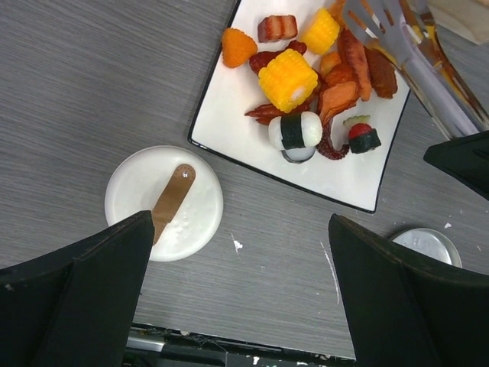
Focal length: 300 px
Operator: How much more must the gripper move forward for its fingers to be level with the white lid at x=136, y=185 in millimetres? Just the number.
Robot: 83
Operator: Relative to the TCP, is the food at x=276, y=28 off to the right? True or false?
Robot: true
Operator: What lateral offset separates the brown handle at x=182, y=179 from the gripper's fingertips in millimetres?
Robot: left 54
Operator: Which direction, left or right, aligns the end effector with the white plate at x=348, y=181?
Robot: right
Operator: Give the lateral move that would center the gripper on the white lid at x=136, y=185. Give it in millimetres.
Robot: left 93
Operator: What forward advance puts the fingertips level with the white plate at x=348, y=181 in millimetres? Just the number.
Robot: 126
Operator: How far ahead of the fingertips, along the gripper's axis, is the brown handle in millimetres? Just the number.
Robot: 91
